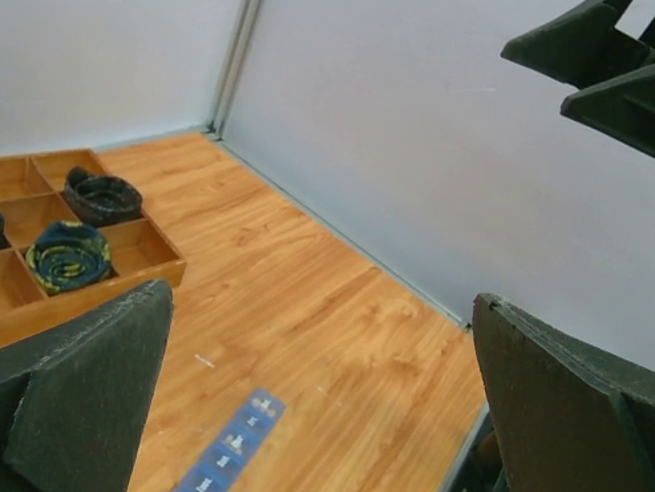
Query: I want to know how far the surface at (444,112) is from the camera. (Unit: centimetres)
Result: 83.7 centimetres
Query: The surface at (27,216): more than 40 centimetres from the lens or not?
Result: yep
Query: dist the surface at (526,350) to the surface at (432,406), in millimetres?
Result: 619 millimetres
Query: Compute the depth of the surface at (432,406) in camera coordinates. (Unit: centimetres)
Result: 69.0 centimetres
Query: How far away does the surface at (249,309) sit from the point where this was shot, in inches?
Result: 27.5 inches
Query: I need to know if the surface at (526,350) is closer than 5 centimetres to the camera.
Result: nope
